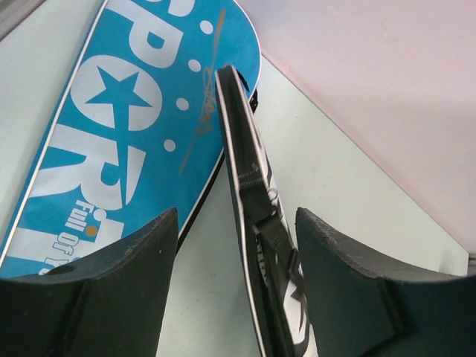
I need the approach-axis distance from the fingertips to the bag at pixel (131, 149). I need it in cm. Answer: Looking down the gripper's axis, the fingertips are behind the bag at pixel (131, 149) by 16.4 cm.
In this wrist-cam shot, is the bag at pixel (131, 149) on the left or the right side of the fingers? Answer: Measured against the claw, the bag at pixel (131, 149) lies left.
